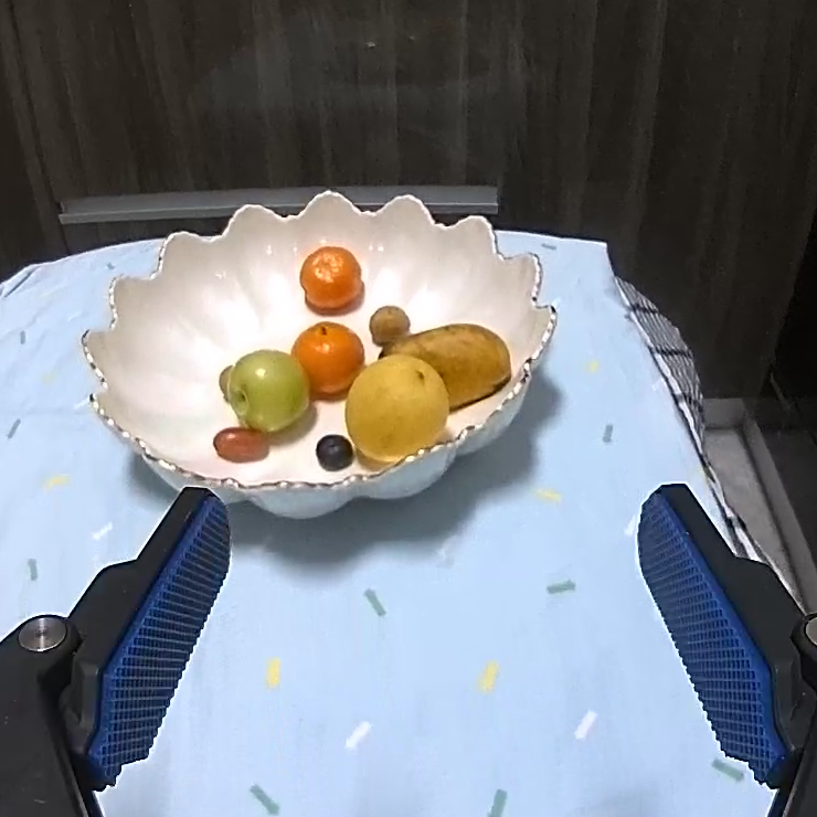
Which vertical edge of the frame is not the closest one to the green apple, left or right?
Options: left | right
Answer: right
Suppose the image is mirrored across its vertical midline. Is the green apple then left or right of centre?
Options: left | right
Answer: right
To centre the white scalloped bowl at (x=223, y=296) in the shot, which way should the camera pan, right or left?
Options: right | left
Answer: left
